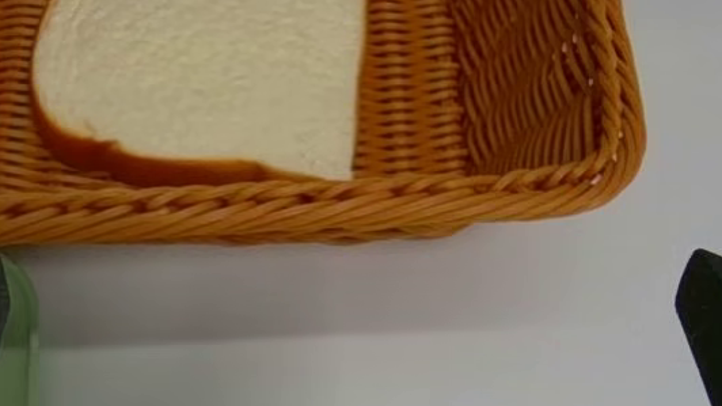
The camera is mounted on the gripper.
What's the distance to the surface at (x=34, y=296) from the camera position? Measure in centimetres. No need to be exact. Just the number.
33

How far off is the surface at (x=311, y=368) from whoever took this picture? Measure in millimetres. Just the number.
340

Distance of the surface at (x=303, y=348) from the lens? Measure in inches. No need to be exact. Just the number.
14

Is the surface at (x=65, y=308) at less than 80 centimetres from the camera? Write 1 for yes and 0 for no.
1

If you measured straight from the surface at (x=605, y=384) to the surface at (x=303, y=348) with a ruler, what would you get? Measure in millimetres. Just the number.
120

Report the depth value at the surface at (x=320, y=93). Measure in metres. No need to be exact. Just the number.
0.36

